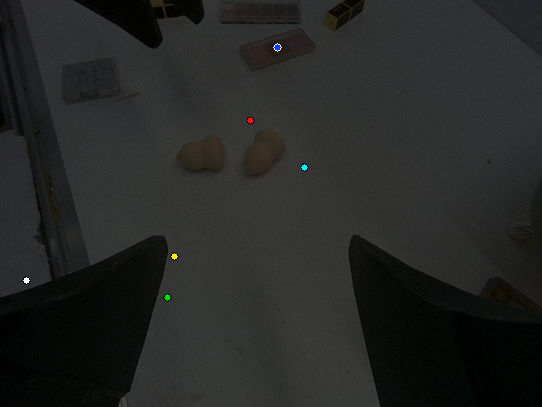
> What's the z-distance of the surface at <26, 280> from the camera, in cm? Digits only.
33.2
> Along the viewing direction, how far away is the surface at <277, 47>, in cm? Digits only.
49.3
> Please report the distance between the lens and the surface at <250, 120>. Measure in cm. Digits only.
43.6
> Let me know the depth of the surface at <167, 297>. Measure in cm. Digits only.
33.0
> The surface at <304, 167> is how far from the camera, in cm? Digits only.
40.5
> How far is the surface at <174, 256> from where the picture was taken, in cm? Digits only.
34.9
